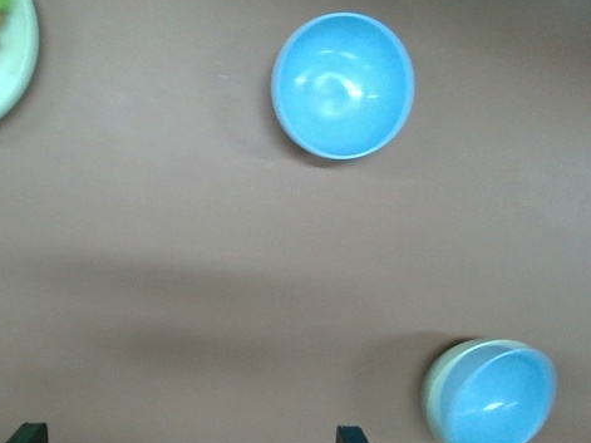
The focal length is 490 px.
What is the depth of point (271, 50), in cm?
50.2
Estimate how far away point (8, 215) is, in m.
0.50
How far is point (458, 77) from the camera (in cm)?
52.2
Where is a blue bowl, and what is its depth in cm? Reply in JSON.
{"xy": [341, 80], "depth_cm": 50.4}
